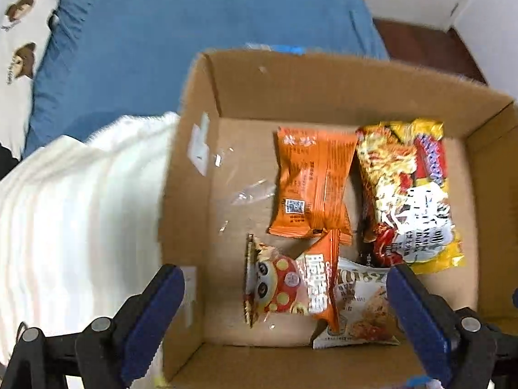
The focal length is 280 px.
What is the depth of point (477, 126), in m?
0.254
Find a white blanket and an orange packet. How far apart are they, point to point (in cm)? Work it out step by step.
White blanket: at (68, 224), depth ~ 21.7 cm
Orange packet: at (314, 183), depth ~ 23.8 cm
Offset in the image plane ~ 23.9 cm
Depth offset = 23.8 - 21.7 = 2.1 cm
Total distance = sqrt(offset in the image plane**2 + depth offset**2) = sqrt(23.9**2 + 2.1**2) = 24.0 cm
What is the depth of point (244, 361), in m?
0.184
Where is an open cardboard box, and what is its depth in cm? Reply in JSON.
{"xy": [351, 87], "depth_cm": 22.4}
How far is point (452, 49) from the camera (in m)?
1.527
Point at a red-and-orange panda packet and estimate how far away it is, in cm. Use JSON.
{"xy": [292, 284], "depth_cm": 19.4}
